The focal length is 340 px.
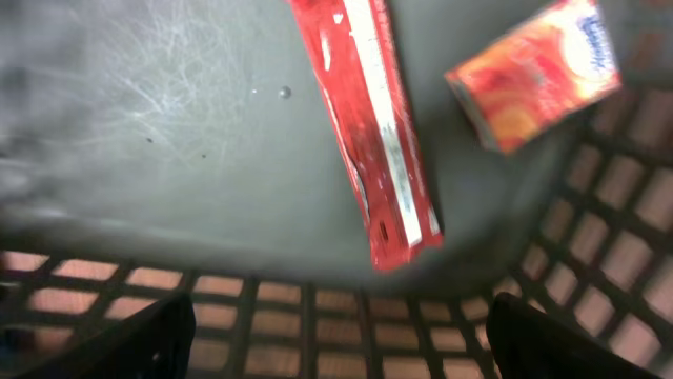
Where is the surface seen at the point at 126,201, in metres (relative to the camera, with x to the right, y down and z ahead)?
(-0.125, 0.007, 0.200)

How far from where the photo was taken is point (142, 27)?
0.554 ft

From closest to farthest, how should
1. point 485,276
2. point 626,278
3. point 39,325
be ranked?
point 39,325 < point 626,278 < point 485,276

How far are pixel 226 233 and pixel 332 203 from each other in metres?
0.069

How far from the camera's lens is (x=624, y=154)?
0.601 ft

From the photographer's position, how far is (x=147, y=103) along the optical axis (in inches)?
7.16

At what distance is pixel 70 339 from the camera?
149 mm

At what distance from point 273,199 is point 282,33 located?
3.68 inches

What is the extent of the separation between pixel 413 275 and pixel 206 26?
19.6 cm

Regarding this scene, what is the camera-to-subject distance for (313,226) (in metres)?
0.218

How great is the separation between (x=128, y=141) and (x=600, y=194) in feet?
0.878

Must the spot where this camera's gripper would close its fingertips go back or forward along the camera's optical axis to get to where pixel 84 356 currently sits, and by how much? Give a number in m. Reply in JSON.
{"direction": "back", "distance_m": 0.034}

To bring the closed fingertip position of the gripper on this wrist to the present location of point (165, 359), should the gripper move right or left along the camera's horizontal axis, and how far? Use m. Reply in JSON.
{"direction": "left", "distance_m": 0.042}

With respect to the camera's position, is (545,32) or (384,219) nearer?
(545,32)

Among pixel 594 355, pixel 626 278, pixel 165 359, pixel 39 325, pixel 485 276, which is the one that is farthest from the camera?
pixel 485 276

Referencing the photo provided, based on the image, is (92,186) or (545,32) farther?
(92,186)

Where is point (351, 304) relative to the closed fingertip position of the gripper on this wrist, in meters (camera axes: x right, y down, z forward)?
(0.009, 0.039, 0.123)

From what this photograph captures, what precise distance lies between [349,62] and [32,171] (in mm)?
185

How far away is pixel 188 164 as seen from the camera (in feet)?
0.644

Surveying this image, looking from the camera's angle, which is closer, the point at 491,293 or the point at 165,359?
the point at 165,359

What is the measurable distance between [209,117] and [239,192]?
0.046 metres

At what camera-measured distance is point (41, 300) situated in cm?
16.1

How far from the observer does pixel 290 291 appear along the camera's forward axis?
8.47 inches

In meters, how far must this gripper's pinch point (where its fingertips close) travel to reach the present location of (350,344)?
0.111

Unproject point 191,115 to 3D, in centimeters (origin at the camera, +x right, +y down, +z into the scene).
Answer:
(-8.0, -4.1, 18.7)

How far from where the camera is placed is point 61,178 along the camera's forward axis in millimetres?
191

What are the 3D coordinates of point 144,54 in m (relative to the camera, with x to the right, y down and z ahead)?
(-0.099, -0.069, 0.173)
